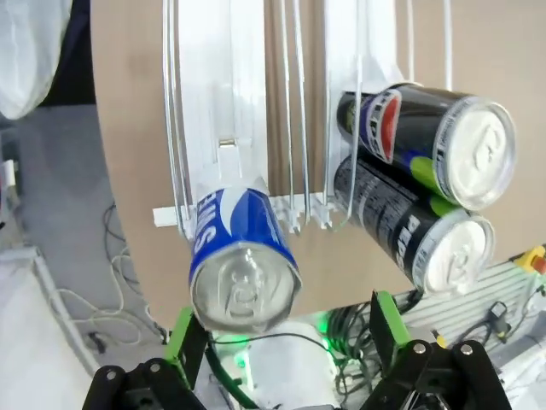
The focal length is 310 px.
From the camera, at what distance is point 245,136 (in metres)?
0.238

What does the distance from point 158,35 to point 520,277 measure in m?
0.935

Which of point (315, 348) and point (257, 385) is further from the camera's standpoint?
point (315, 348)

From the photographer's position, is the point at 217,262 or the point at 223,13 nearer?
the point at 217,262

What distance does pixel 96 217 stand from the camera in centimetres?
115.4

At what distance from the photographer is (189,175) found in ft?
0.799

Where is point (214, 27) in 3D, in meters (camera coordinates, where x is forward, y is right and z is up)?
(0.200, -0.049, 0.146)

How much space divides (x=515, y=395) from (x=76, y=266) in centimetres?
193.0

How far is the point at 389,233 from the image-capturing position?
0.178m

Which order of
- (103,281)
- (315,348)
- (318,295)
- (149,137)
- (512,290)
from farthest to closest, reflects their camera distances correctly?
(103,281) > (512,290) > (315,348) > (318,295) > (149,137)

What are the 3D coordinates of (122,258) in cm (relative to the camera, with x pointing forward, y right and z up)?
(124.6, -69.6, -16.6)

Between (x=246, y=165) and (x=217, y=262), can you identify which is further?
(x=246, y=165)

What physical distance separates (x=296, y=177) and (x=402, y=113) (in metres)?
0.126

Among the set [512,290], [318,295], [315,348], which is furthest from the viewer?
[512,290]

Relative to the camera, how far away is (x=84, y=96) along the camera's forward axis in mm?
615

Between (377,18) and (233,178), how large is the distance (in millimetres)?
184

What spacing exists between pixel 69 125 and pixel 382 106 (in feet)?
4.088

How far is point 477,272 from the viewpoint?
0.157m

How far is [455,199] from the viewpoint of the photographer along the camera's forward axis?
0.134 meters

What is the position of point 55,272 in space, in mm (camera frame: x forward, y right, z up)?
(1208, -1080, -251)

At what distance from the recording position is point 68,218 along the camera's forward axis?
112.7 cm

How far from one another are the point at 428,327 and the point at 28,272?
5.278 feet

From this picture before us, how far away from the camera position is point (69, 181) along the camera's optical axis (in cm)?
107.2
